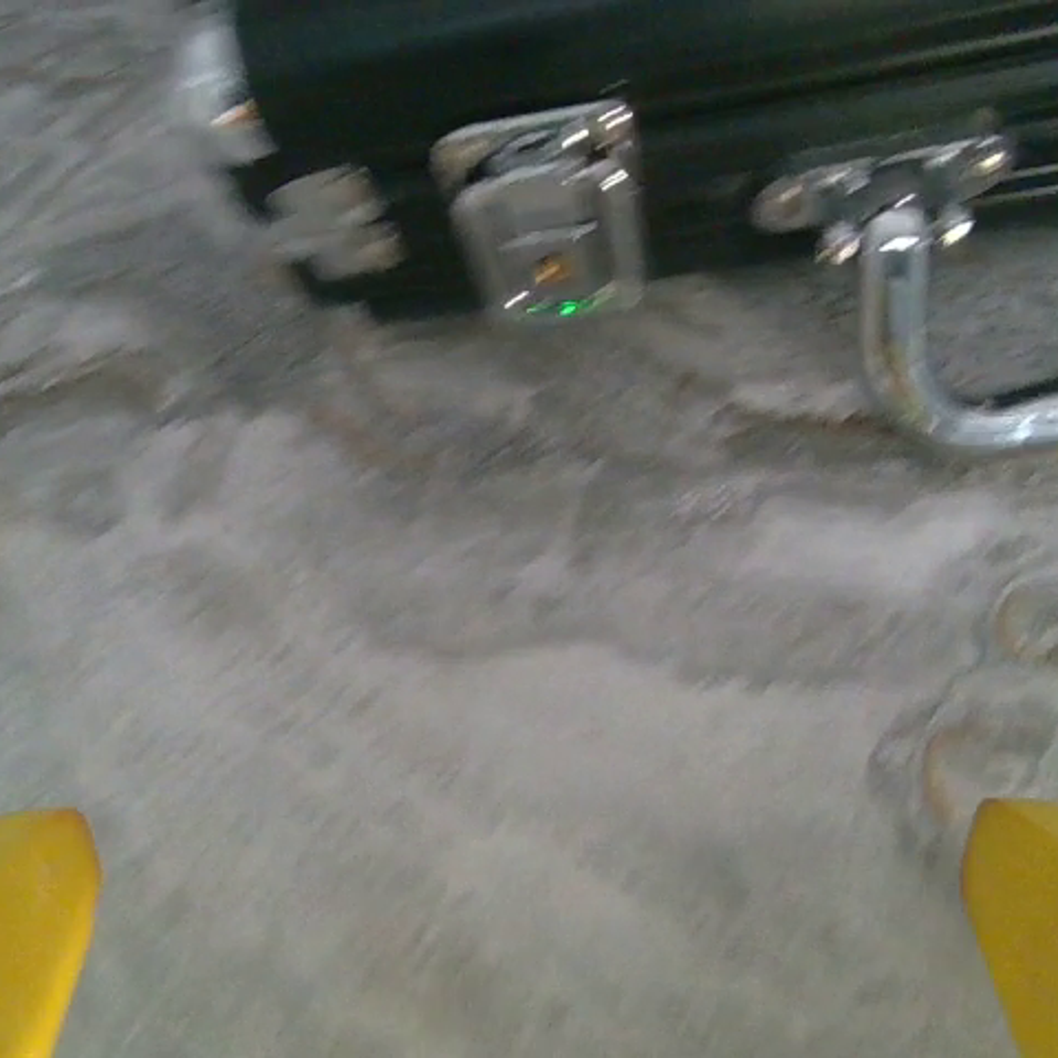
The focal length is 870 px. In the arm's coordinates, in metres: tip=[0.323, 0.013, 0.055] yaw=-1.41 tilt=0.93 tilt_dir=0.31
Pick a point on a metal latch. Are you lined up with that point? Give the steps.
Metal latch: at (545, 210)
Spot straight below the gripper: (576, 884)
Gap right in the picture ≈ 0.005 m, after correcting for the viewing angle (in raw pixels, the point is left of the landing spot)
Gap up in the picture ≈ 0.091 m
Picture right, in the arm's axes = (cos(yaw), sin(yaw)) = (cos(-1.41), sin(-1.41)) = (0.160, -0.987)
Picture up, in the arm's axes = (-sin(yaw), cos(yaw)) = (0.987, 0.160)
Move = gap right * picture right + gap up * picture up = 0.005 * (0.160, -0.987) + 0.091 * (0.987, 0.160) = (0.091, 0.010) m
New position = tip + move = (0.323, 0.013) + (0.091, 0.010) = (0.414, 0.023) m
Length of the move = sqrt(0.091^2 + 0.010^2) = 0.092 m
Lined up (within 0.02 m)? 0.092 >= 0.02, so no
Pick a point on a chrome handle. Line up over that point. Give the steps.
Chrome handle: at (1048, 419)
Spot straight below the gripper: (576, 884)
Gap right in the picture ≈ 0.075 m
Gap up in the picture ≈ 0.063 m
Picture right, in the arm's axes = (cos(yaw), sin(yaw)) = (cos(-1.41), sin(-1.41)) = (0.160, -0.987)
Picture up, in the arm's axes = (-sin(yaw), cos(yaw)) = (0.987, 0.160)
Move = gap right * picture right + gap up * picture up = 0.075 * (0.160, -0.987) + 0.063 * (0.987, 0.160) = (0.074, -0.064) m
New position = tip + move = (0.323, 0.013) + (0.074, -0.064) = (0.397, -0.051) m
Length of the move = sqrt(0.074^2 + (-0.064)^2) = 0.098 m
Lined up before moving (within 0.02 m)? 0.098 >= 0.02, so no
